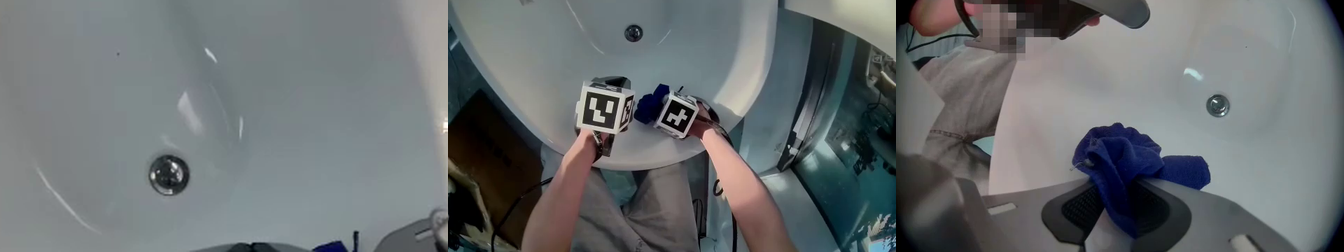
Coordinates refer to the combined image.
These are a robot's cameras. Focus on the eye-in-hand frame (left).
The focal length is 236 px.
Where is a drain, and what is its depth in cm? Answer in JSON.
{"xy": [165, 174], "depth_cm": 37.4}
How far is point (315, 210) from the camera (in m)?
0.36
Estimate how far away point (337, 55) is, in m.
0.31
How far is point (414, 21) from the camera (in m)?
0.24
